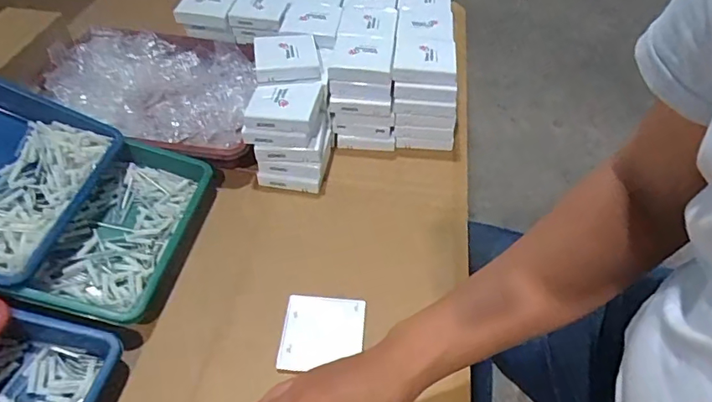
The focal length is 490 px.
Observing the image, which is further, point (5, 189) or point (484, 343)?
point (5, 189)

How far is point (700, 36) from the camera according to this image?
275 mm

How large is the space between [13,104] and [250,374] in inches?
17.53

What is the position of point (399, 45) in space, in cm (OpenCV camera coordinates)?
(6.2, -21.9, 68.2)

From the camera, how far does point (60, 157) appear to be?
587 millimetres

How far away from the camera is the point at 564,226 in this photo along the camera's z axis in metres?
0.41

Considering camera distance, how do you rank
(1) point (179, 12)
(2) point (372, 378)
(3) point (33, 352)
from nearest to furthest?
(2) point (372, 378) → (3) point (33, 352) → (1) point (179, 12)

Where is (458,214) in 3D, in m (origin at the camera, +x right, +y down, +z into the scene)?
(0.140, 0.018, 0.663)

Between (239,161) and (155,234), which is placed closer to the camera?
(155,234)

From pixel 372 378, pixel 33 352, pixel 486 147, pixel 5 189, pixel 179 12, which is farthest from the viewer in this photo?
pixel 486 147

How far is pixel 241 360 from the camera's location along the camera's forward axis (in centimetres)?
52.3

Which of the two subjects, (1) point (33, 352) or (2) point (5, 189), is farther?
(2) point (5, 189)

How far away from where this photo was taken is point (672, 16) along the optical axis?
304 mm

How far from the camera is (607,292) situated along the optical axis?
0.41 m

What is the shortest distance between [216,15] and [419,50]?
32.8 centimetres

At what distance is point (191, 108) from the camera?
740 mm

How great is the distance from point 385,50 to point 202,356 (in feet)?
1.49

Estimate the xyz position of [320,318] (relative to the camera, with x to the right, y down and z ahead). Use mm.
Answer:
(-39, 129, 538)

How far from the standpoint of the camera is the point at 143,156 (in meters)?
0.63

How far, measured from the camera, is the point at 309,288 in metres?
0.60

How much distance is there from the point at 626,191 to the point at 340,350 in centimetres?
31.6

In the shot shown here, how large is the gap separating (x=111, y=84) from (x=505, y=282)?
63.4cm

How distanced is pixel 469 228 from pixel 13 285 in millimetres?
521
